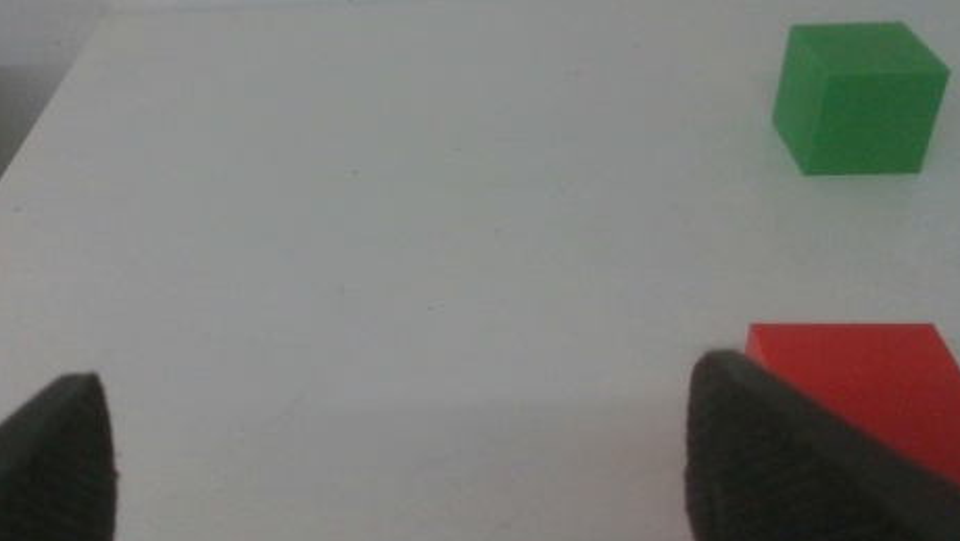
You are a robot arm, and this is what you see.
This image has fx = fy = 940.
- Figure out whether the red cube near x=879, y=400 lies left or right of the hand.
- Right
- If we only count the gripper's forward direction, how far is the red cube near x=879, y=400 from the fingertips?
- 11.9 centimetres
